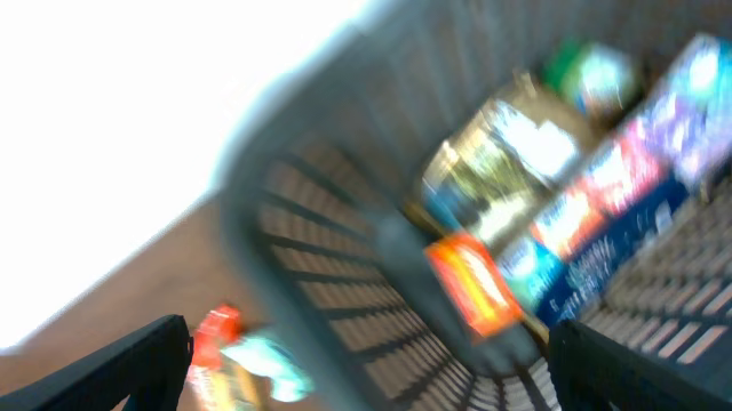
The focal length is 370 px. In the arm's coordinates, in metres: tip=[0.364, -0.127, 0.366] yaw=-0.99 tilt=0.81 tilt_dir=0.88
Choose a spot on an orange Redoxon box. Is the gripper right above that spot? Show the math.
Orange Redoxon box: pixel (474, 284)
Going straight down, the gripper lands at: (458, 328)
Offset right in the picture ≈ 0.023 m
Offset up in the picture ≈ 0.032 m
Picture right, in the arm's axes = (cos(yaw), sin(yaw)) = (cos(-0.99), sin(-0.99)) = (0.549, -0.836)
Picture up, in the arm's axes = (-sin(yaw), cos(yaw)) = (0.836, 0.549)
Move = offset right * picture right + offset up * picture up = 0.023 * (0.549, -0.836) + 0.032 * (0.836, 0.549) = (0.039, -0.002) m
Goal = tip + move = (0.364, -0.127) + (0.039, -0.002) = (0.403, -0.129) m
Distance to move = sqrt(0.039^2 + (-0.002)^2) = 0.039 m
Lined up (within 0.02 m)? 0.039 >= 0.02, so no
